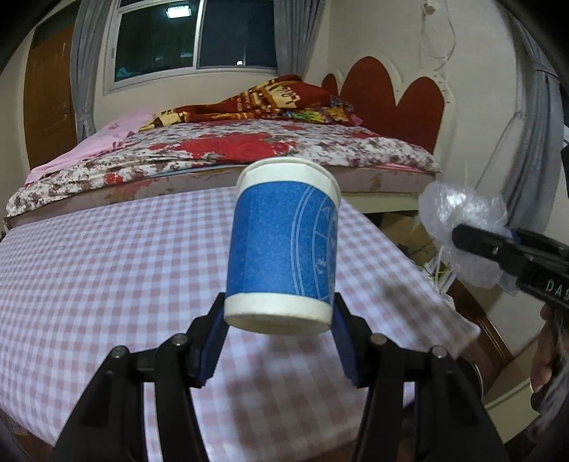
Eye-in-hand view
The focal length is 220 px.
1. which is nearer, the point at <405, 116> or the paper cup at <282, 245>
The paper cup at <282, 245>
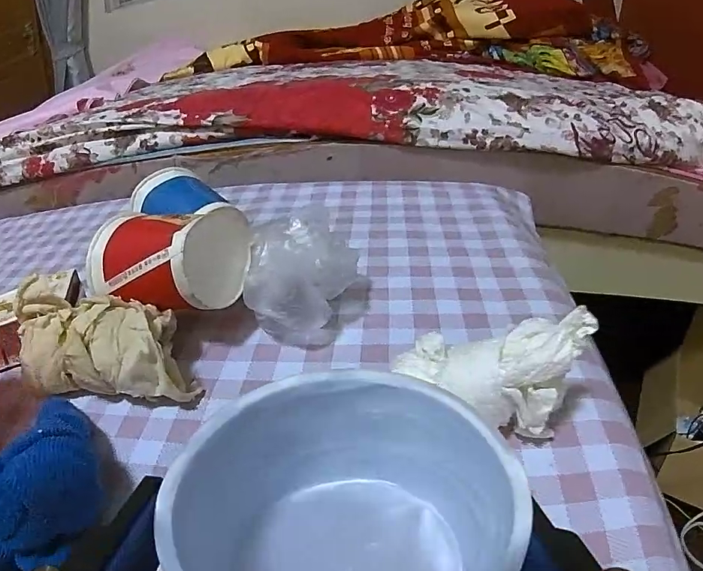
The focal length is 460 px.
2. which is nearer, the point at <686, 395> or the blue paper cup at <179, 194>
The blue paper cup at <179, 194>
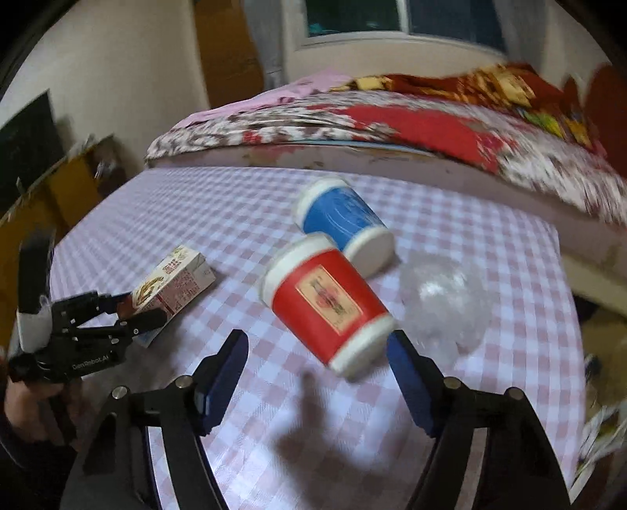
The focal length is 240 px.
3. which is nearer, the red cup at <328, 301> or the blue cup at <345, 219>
The red cup
